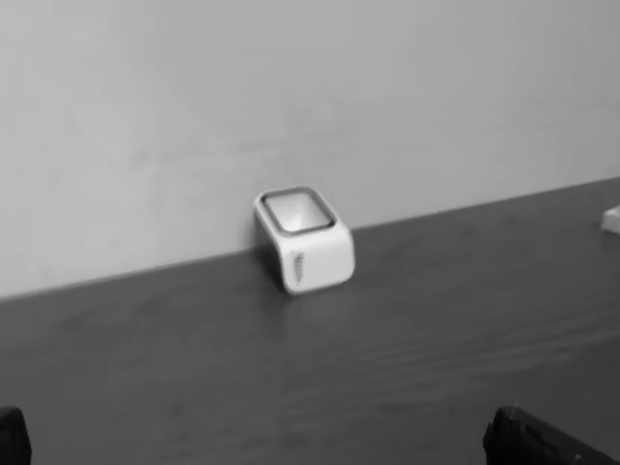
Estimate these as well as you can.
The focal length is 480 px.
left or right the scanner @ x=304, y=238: right
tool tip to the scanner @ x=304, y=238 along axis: 40.7 centimetres
